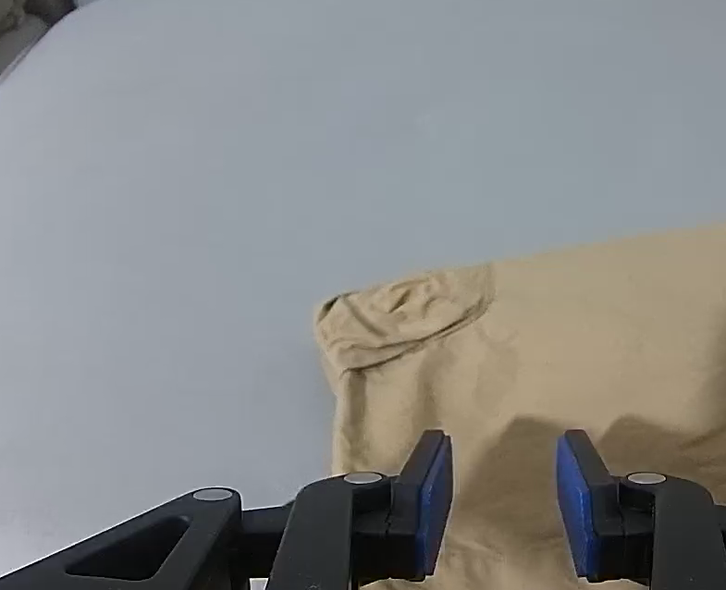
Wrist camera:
Query: 60 cm: is point (708, 124) farther than that from the camera? Answer in JSON.
Result: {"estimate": false}
Query: Give me the direct distance from point (186, 429) to point (258, 528). Answer in cm. Answer in JSON.
Result: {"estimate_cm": 17.8}
Query: What's the camera depth reading for point (44, 377)? Answer in cm. Answer in JSON.
Result: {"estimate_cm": 29.6}
Query: How far is point (212, 313) from me, looking through this camera? Answer in cm. Answer in JSON.
Result: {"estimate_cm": 30.3}
Query: What depth does the camera see point (258, 528) at? Answer in cm. Answer in JSON.
Result: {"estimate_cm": 9.6}
Query: checking depth order, point (702, 557) or point (186, 429) nearer the camera? Answer in JSON.
Result: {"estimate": "point (702, 557)"}
